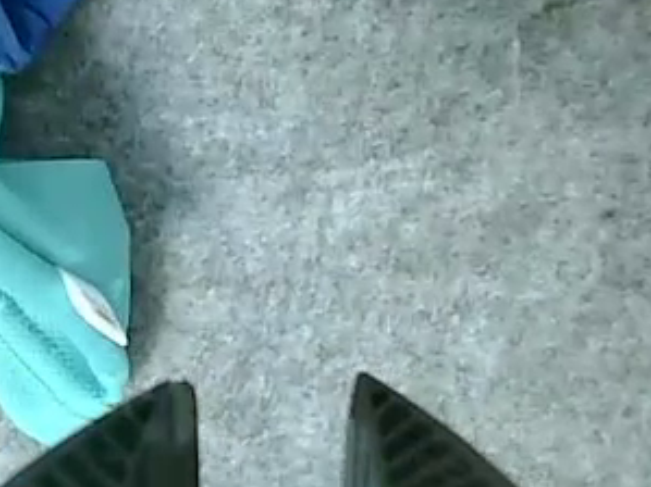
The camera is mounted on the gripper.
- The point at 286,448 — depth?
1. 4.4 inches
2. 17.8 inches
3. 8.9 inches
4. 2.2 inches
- 3
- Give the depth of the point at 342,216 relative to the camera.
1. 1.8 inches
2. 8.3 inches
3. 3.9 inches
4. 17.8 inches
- 2
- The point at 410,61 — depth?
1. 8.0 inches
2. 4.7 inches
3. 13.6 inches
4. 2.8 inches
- 1
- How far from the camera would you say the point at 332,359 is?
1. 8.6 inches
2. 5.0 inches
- 1
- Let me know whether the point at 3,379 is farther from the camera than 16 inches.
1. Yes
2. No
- 2
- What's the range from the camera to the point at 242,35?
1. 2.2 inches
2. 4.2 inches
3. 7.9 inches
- 3
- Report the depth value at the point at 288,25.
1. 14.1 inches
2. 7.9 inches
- 2
